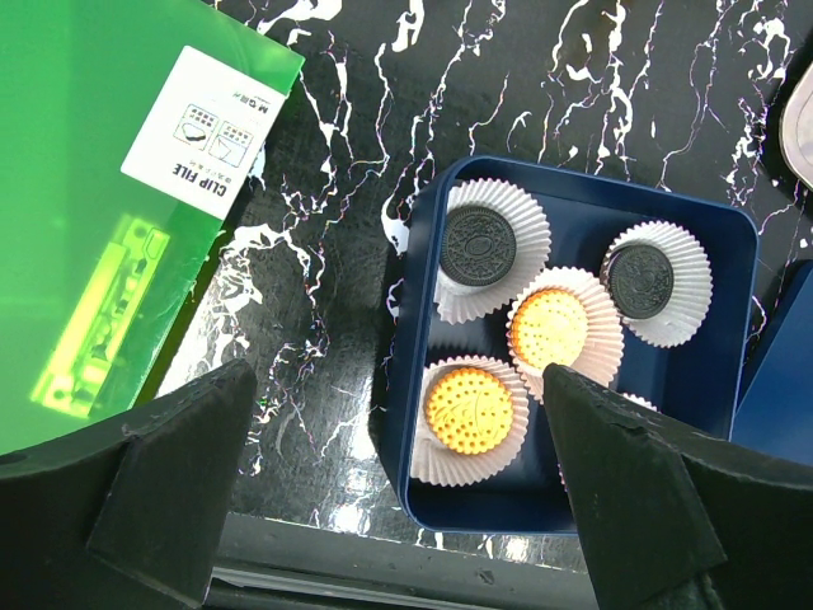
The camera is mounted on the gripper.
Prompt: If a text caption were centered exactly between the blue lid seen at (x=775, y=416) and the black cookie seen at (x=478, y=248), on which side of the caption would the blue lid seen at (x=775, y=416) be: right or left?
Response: right

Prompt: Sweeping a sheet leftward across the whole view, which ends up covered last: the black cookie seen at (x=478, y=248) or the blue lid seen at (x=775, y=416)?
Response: the black cookie

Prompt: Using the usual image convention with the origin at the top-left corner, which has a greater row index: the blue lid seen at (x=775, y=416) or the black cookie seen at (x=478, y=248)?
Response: the blue lid

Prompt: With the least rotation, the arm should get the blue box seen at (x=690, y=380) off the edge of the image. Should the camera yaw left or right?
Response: left

